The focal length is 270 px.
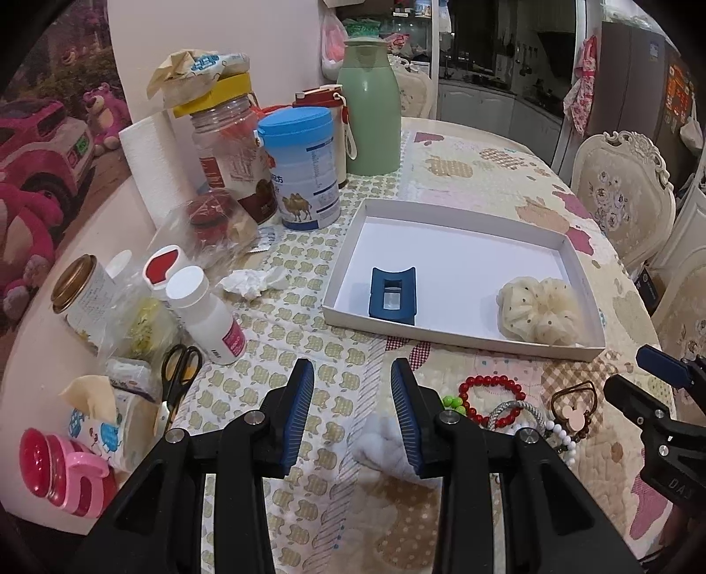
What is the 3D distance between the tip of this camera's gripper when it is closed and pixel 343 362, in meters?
0.140

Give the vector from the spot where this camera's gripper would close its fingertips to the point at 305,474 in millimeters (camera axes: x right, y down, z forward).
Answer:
(-42, 121, 68)

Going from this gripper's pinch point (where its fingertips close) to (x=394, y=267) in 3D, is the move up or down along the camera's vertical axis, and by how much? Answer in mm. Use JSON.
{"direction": "up", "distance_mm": 72}

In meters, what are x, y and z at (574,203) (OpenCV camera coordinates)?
(0.520, -0.219, 0.453)

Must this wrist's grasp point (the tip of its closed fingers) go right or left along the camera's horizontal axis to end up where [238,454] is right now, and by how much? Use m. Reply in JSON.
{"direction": "left", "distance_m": 0.031}

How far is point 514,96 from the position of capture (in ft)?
6.865

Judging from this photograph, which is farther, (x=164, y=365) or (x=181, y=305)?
(x=164, y=365)

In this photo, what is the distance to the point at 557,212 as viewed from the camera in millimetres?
426

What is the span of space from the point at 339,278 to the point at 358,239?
0.088 metres

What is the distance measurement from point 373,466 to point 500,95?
3.581 meters

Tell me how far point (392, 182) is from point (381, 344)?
1.118 ft

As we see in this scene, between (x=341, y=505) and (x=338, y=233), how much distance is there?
344 millimetres

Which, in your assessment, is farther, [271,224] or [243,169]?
[271,224]

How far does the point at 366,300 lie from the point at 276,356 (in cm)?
11.9

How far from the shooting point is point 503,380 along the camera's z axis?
23.3cm

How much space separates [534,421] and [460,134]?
2.683ft

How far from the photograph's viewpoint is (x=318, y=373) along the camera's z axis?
260 millimetres

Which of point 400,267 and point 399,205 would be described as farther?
point 399,205

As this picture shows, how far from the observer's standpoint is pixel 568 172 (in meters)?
1.453

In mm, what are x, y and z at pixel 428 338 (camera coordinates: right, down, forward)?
(74, 42, 261)

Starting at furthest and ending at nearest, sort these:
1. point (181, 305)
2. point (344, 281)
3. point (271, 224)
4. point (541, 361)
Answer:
1. point (271, 224)
2. point (344, 281)
3. point (541, 361)
4. point (181, 305)

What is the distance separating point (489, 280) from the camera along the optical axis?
31.9cm

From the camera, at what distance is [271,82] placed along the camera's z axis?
2.014 feet

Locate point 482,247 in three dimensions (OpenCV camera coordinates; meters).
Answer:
(0.186, -0.071, 0.358)

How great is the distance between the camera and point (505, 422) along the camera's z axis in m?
0.206

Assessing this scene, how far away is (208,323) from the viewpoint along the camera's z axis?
22.4 cm

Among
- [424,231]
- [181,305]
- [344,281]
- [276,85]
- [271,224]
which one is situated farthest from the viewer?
[276,85]
